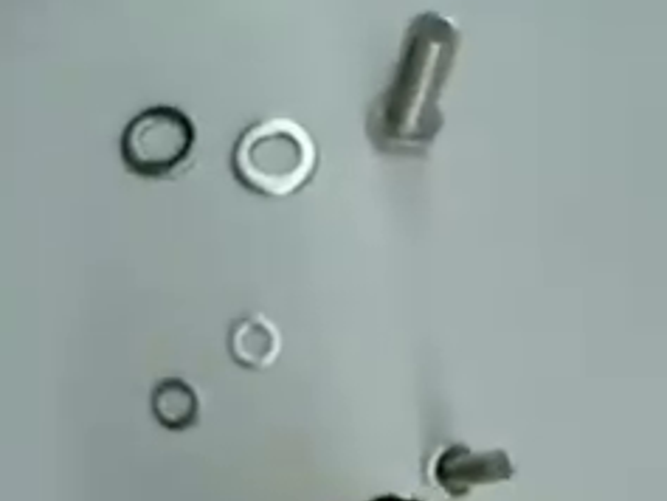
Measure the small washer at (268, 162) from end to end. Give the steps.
Real span ~ 3.4 cm
Edges: (246, 185), (302, 129)
Span in the image = sqrt((302 - 246)**2 + (185 - 129)**2) = 79 px
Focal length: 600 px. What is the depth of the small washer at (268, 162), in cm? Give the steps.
Distance from the camera = focal length * real span / span in the image = 600 * 3.4 / 79 = 25.8 cm
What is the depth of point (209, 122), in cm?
24.7
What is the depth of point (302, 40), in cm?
27.0
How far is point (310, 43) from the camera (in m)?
0.270
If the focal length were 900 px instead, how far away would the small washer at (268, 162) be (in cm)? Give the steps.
Distance from the camera = focal length * real span / span in the image = 900 * 3.4 / 79 = 38.7 cm
